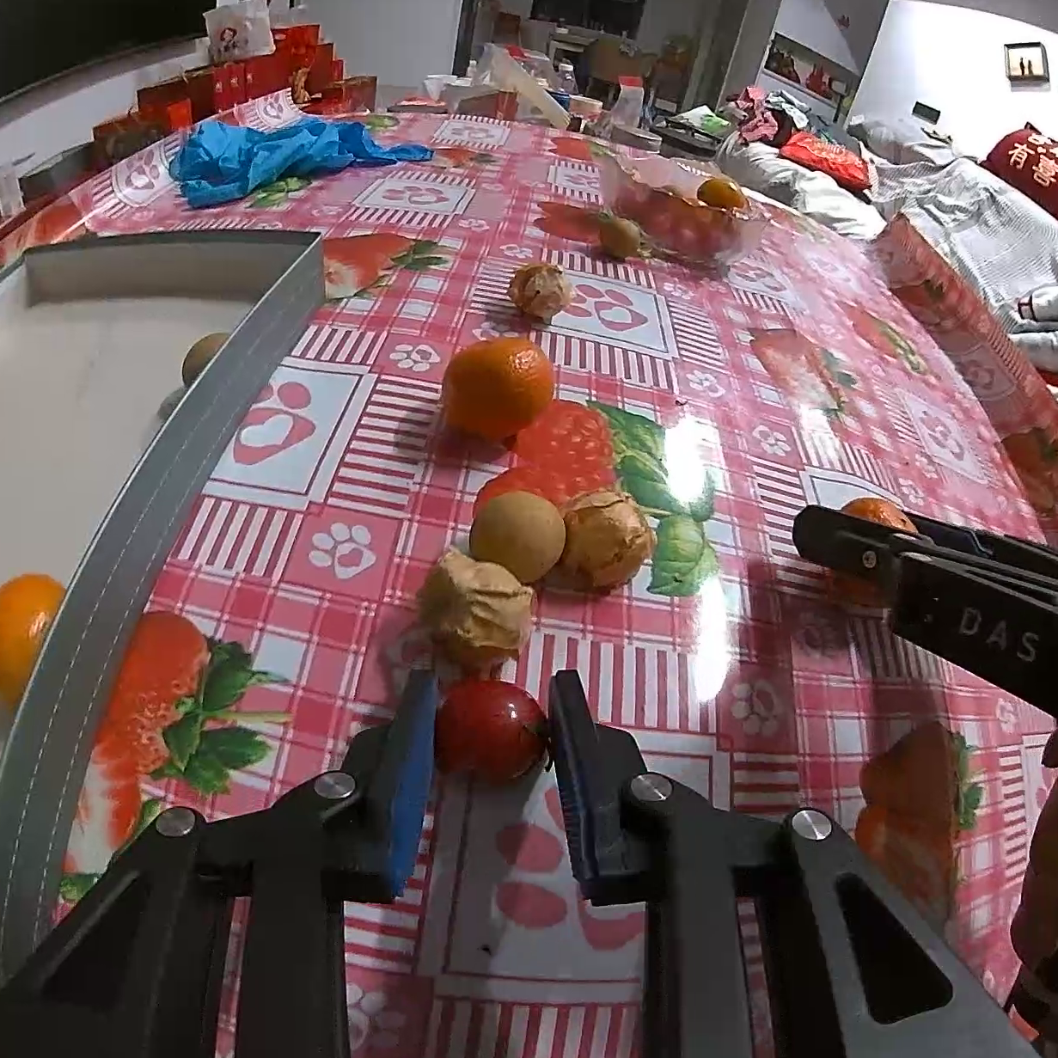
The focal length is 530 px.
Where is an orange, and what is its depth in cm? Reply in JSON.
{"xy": [500, 382], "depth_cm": 15.8}
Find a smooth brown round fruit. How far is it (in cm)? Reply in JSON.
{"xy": [199, 348], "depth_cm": 15.7}
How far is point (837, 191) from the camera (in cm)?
120.1
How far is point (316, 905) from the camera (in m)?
0.05
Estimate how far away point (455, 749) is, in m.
0.11
